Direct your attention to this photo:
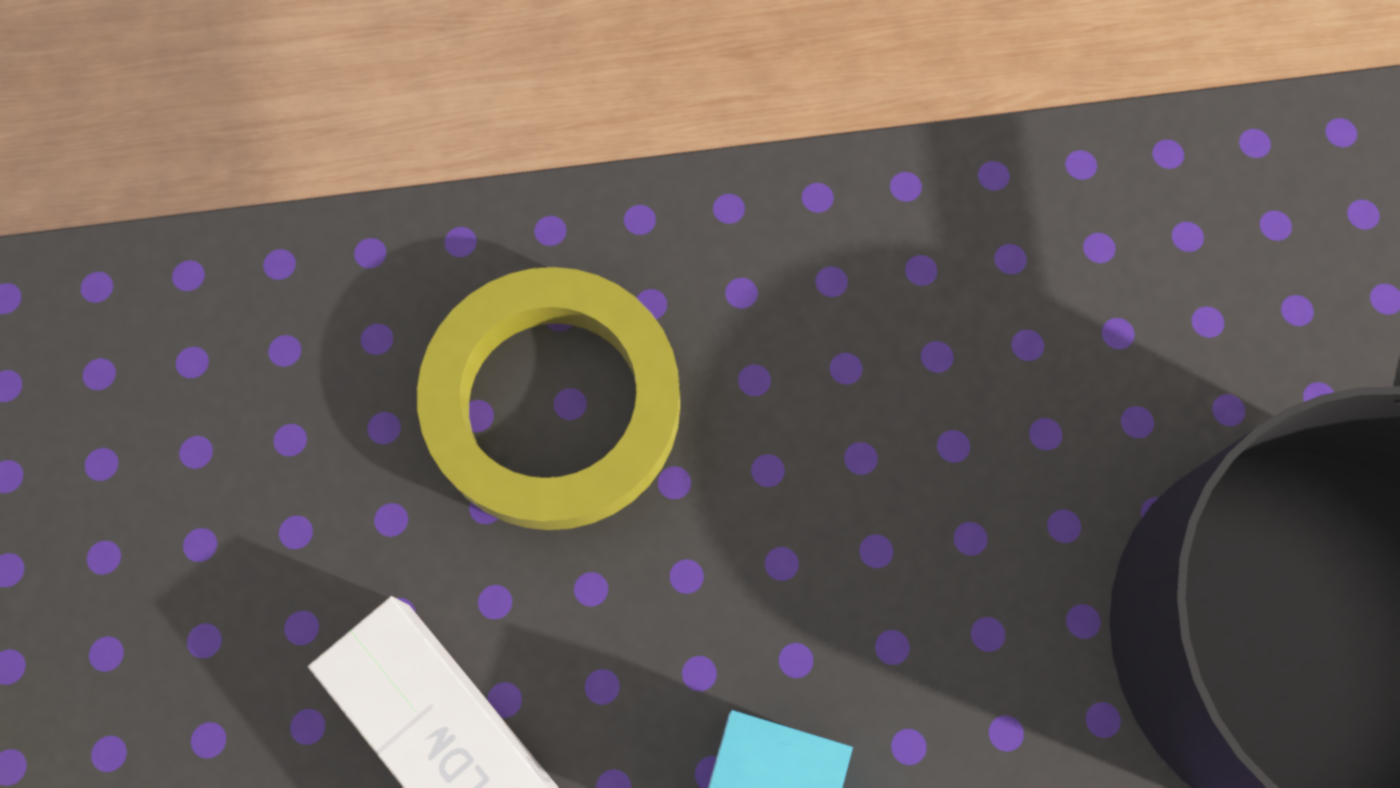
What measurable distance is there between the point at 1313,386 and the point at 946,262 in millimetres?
172

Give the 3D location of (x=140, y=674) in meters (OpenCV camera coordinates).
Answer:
(-0.237, 0.119, 0.591)

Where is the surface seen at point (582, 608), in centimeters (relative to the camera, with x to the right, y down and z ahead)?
(-5.0, 9.2, 59.8)

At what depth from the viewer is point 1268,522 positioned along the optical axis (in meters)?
0.60

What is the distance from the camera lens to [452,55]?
63.84 inches

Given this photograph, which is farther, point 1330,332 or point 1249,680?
point 1330,332

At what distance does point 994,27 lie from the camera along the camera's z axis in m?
1.63

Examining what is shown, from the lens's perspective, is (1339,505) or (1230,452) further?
(1339,505)

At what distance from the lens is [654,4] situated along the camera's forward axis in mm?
1639

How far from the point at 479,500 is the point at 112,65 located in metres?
1.26

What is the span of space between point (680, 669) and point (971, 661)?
0.407 ft

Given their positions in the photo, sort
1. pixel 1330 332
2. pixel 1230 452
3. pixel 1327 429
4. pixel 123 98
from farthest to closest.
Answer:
1. pixel 123 98
2. pixel 1330 332
3. pixel 1327 429
4. pixel 1230 452

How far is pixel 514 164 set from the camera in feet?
5.21

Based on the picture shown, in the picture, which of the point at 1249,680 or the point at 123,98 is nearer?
the point at 1249,680

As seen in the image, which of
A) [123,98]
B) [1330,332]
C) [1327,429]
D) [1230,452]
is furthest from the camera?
[123,98]

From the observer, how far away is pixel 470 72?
5.302 ft

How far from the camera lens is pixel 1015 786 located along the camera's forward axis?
0.58 metres

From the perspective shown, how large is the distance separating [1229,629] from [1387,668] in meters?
0.07

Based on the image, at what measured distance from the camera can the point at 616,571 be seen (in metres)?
0.60

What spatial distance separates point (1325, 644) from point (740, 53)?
1169mm

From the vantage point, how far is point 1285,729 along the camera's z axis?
0.58m

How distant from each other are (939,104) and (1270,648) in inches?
43.67

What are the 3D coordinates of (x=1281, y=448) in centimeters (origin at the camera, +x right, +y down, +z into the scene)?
(25.3, 2.4, 60.5)
